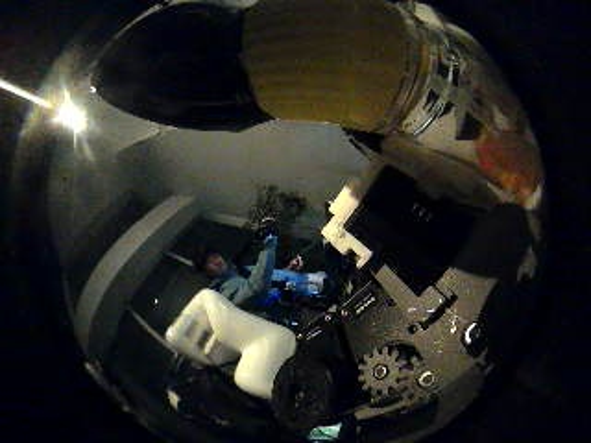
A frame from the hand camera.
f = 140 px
* **point (x=168, y=172)/point (x=300, y=137) farther from lens:** Point (x=168, y=172)
* **nearer to lens (point (x=213, y=135) / point (x=204, y=181)):** Point (x=213, y=135)
* **point (x=277, y=192) observed depth:** 2.11 meters
* **viewer distance to point (x=224, y=161):** 1.94 meters
